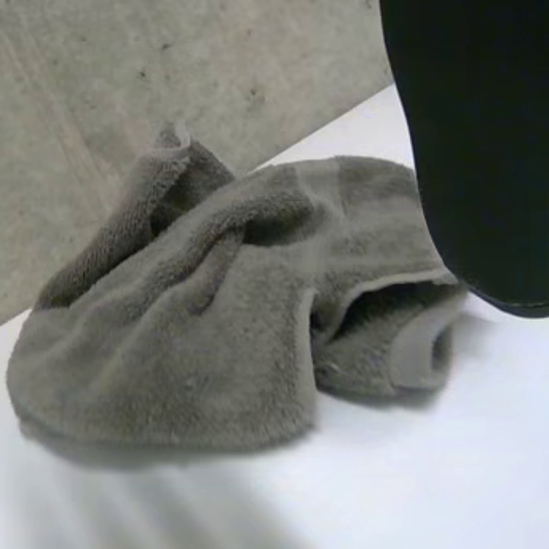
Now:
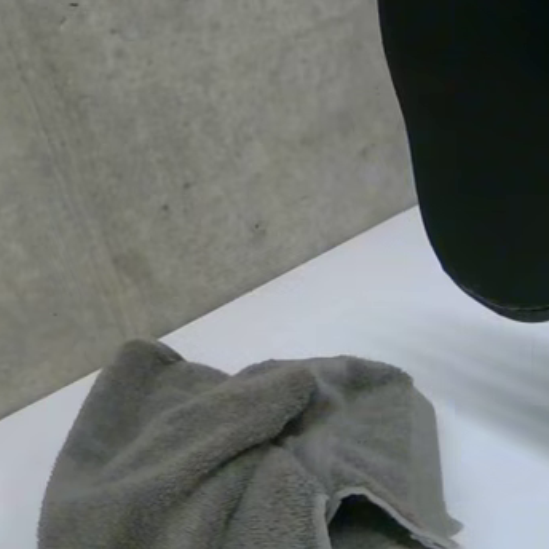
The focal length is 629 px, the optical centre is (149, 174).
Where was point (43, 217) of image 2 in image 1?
out of view
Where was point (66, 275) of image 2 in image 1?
[30, 163]
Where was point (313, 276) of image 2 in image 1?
[325, 143]
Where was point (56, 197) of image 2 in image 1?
[7, 67]
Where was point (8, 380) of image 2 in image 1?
out of view
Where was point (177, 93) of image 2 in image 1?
out of view
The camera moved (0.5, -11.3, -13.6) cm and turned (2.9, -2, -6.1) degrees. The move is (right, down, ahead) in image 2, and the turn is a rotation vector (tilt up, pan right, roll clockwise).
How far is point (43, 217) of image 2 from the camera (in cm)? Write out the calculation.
In image 1: out of view, so can't triangulate
Estimated depth ≈ 74.7 cm
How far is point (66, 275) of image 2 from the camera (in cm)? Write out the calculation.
In image 1: (30, 163)
Lens distortion: small
Without the rotation = (30, 163) rotated by (-2.9, 2, 6.1) degrees = (53, 183)
Shift in y = 183 - 275 = -92 px
Pixels from centre = 183 - 174 = 9 px
Depth = (focal length × move down - pixels from centre × move ahead) / shift = (629 × (-11.3) - 9 × (-13.6)) / (-92) = (-7107.7 - (-122.4)) / (-92) = -6985.3 / (-92) = 75.9 cm
